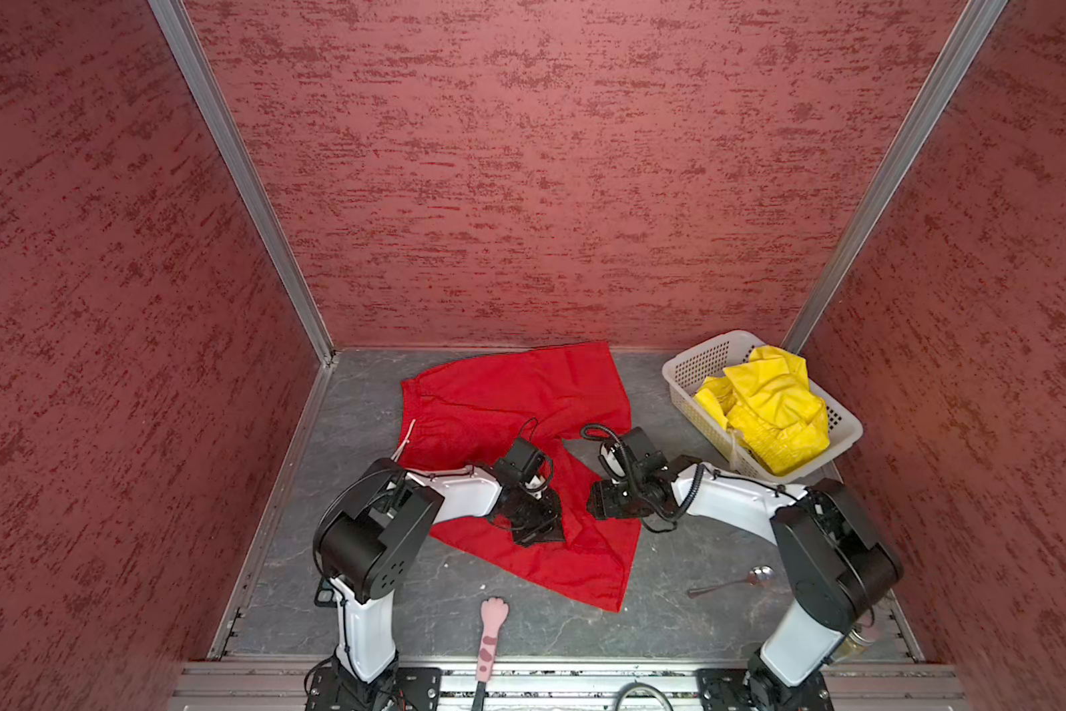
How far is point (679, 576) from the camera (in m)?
0.877
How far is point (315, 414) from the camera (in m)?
1.135
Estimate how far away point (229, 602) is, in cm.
88.7
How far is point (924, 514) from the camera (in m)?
0.843
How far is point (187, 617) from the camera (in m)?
0.776
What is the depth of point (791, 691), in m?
0.633
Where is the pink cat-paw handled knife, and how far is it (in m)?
(494, 611), 0.813 m
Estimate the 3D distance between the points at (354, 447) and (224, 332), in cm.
33.5
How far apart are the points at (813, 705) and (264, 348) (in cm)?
117.7
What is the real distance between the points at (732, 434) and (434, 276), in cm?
72.5
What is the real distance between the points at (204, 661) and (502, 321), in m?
0.886
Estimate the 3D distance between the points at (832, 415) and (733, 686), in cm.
58.0
